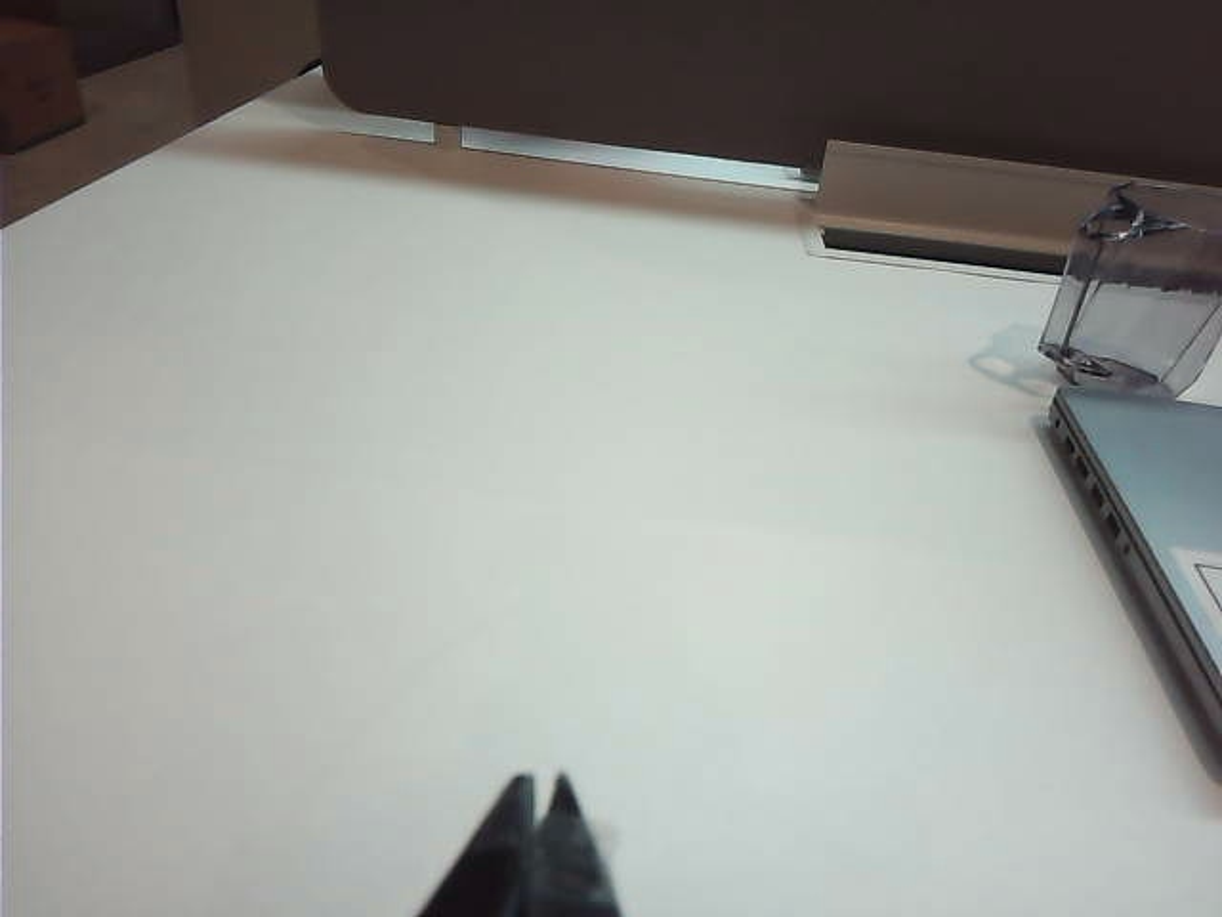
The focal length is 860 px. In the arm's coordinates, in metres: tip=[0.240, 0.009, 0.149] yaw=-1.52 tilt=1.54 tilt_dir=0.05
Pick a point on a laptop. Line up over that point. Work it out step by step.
Laptop: at (1142, 457)
Going straight down, the gripper lands: below the picture
Offset right in the picture ~ 0.248 m
Offset up in the picture ~ 0.281 m
Picture right, in the arm's axes = (cos(yaw), sin(yaw)) = (cos(-1.52), sin(-1.52)) = (0.051, -0.999)
Picture up, in the arm's axes = (-sin(yaw), cos(yaw)) = (0.999, 0.051)
Move = offset right * picture right + offset up * picture up = 0.248 * (0.051, -0.999) + 0.281 * (0.999, 0.051) = (0.293, -0.233) m
New position = tip + move = (0.240, 0.009) + (0.293, -0.233) = (0.533, -0.224) m
Length of the move = sqrt(0.293**2 + (-0.233)**2) = 0.374 m
Already lined up (within 0.02 m)? 0.374 >= 0.02, so no
